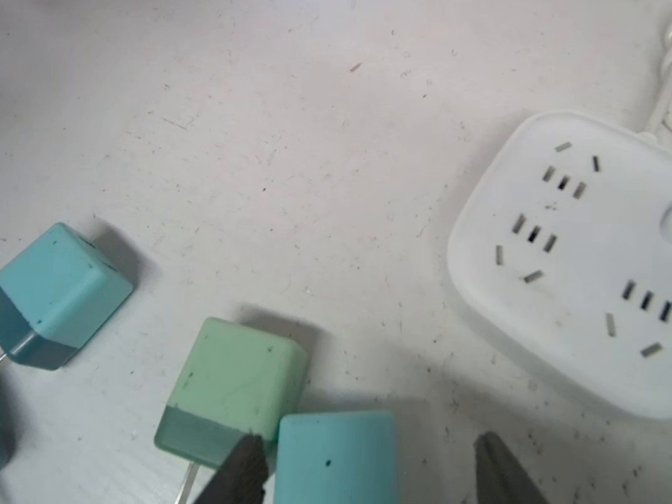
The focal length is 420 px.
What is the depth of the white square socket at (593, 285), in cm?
16.5
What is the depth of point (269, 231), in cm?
20.4
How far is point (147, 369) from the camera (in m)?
0.183
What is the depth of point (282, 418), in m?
0.154
